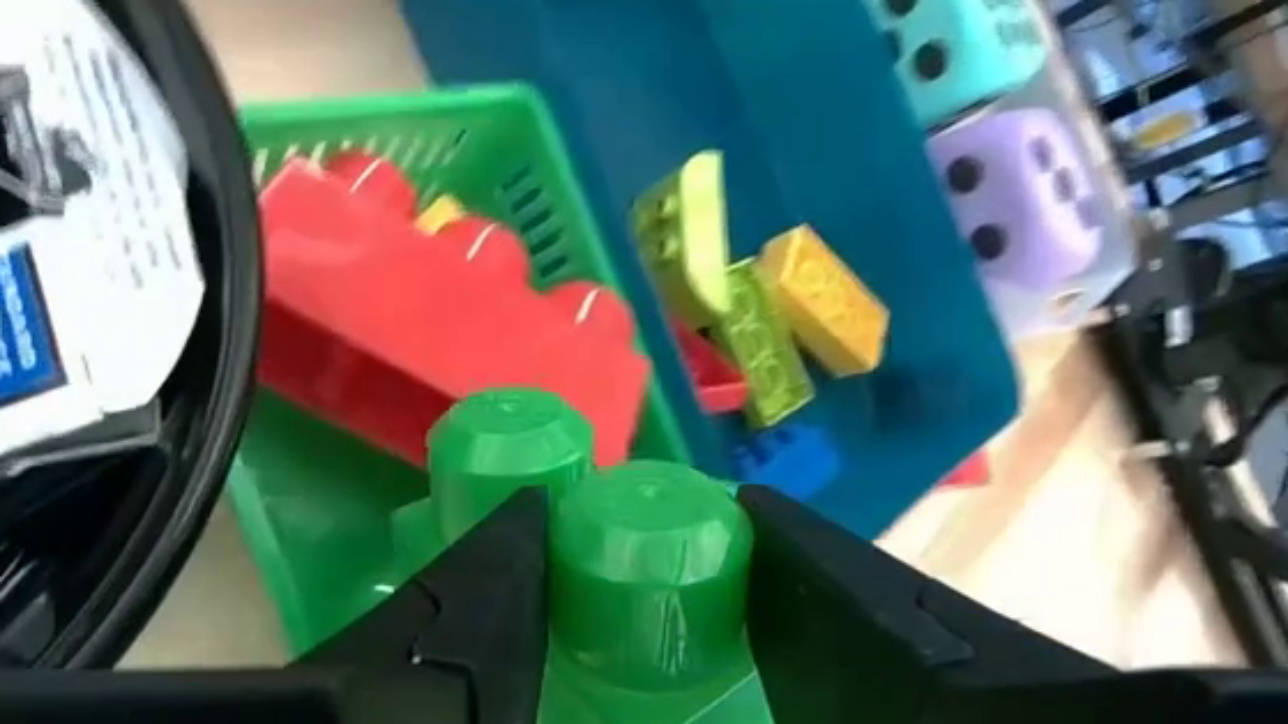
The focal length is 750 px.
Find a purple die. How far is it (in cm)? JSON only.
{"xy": [1005, 160], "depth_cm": 33.3}
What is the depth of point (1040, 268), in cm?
33.5
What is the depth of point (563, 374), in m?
0.170
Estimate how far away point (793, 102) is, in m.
0.345
